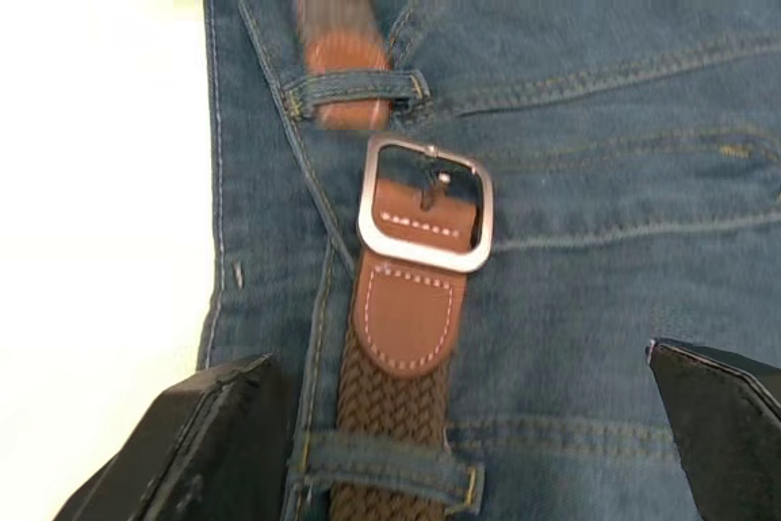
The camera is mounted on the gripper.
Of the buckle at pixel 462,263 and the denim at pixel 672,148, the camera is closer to the buckle.
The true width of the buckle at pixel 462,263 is 3.5 cm.
